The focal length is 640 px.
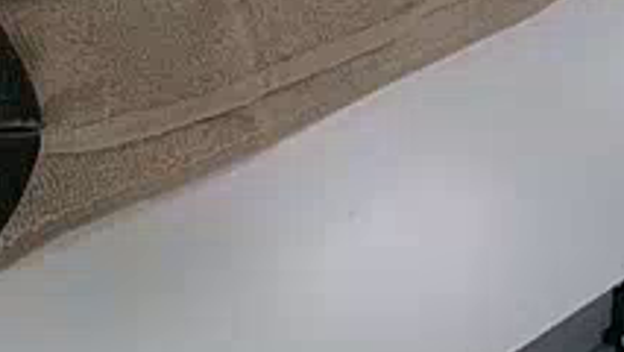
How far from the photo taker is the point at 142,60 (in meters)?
0.229

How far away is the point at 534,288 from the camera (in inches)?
15.78

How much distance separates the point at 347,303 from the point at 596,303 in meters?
1.872

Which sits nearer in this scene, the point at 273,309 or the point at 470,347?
the point at 273,309

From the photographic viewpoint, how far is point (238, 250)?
11.19 inches

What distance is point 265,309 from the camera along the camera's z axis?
0.982 feet

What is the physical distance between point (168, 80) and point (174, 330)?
0.110 metres

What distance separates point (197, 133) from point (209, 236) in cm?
4.9

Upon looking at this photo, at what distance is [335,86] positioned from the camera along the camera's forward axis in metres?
0.283

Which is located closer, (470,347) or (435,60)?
(435,60)

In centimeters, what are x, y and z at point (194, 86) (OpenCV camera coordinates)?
(-4.6, -3.5, 24.2)

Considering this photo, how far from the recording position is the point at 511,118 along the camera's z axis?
1.173ft

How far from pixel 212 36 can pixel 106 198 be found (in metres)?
0.074

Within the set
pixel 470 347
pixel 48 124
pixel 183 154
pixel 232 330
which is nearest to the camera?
pixel 48 124

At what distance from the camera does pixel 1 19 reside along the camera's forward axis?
19.8 centimetres

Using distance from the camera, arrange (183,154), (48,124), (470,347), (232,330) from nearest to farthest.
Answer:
(48,124) → (183,154) → (232,330) → (470,347)

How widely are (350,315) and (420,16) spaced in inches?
5.92

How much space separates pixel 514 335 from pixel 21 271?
0.288m

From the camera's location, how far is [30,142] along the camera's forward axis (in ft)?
0.644

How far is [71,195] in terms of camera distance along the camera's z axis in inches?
9.00

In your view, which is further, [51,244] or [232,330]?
[232,330]

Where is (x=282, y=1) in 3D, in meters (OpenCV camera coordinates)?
(-0.012, -0.071, 0.254)

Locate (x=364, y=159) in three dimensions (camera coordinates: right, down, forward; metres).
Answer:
(0.024, -0.008, 0.311)
